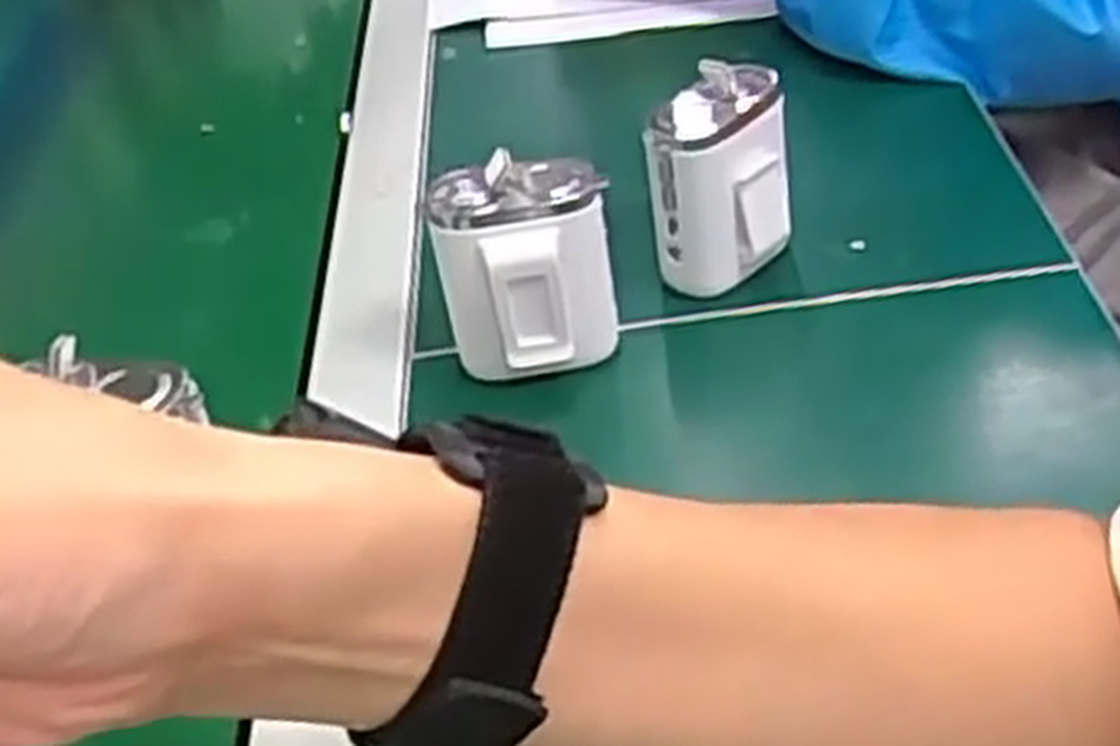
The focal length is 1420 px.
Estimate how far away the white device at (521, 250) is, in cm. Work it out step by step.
Endpoints: (504, 148), (504, 382)
True span ≈ 9.5 cm
Apparent span = 382 - 148 = 234 px
Distance = focal length * true span / apparent span = 1420 * 9.5 / 234 = 57.6 cm
